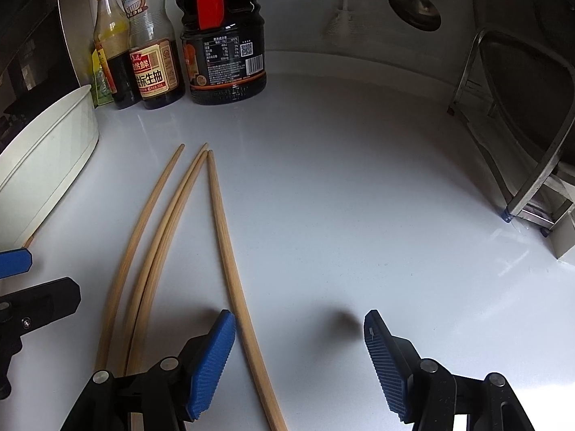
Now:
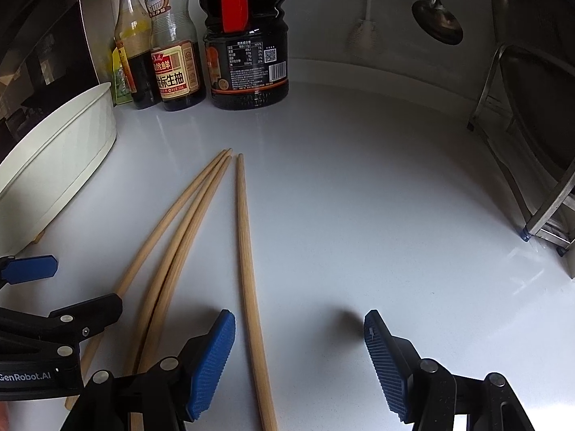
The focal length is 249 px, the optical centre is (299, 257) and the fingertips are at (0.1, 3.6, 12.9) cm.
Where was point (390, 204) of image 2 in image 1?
[371, 194]
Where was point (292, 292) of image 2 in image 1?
[280, 290]
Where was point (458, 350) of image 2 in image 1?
[444, 334]
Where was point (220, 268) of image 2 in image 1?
[202, 267]
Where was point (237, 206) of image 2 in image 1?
[213, 202]
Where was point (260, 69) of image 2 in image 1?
[236, 63]
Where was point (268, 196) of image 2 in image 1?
[249, 191]
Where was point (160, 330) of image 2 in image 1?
[145, 330]
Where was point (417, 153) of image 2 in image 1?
[396, 140]
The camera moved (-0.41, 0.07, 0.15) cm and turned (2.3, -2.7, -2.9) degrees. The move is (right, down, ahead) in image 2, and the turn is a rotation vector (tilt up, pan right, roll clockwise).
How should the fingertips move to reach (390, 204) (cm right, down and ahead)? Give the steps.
Match in image 1: (371, 194)
Lens distortion: small
Corrected for the turn = (371, 194) rotated by (-2.3, 2.7, 2.9) degrees = (386, 208)
Shift in x = 386 - 390 = -4 px, too small to triangulate
Depth by eye ~ 17.2 cm
Right of the camera ~ 6.6 cm
Down from the camera ~ -3.9 cm
From the fingertips = (right, down, depth) - fingertips = (6.6, -3.9, 17.2) - (0.1, 3.6, 12.9) = (6.5, -7.5, 4.3) cm
Is that point where the fingertips would close? no
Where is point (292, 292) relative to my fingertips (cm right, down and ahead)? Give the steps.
Match in image 1: (280, 290)
Lens distortion: small
Corrected for the turn = (280, 290) rotated by (-2.3, 2.7, 2.9) degrees = (290, 299)
Shift in y = 299 - 292 = 7 px, too small to triangulate
Depth by eye ~ 13.4 cm
Right of the camera = (x - centre x) * depth / focal length = (292 - 299) * 13.4 / 249 = -0.4 cm
Down from the camera = (y - centre y) * depth / focal length = (292 - 257) * 13.4 / 249 = 1.9 cm
From the fingertips = (right, down, depth) - fingertips = (-0.4, 1.9, 13.4) - (0.1, 3.6, 12.9) = (-0.5, -1.7, 0.5) cm
Is that point where the fingertips would close? maybe
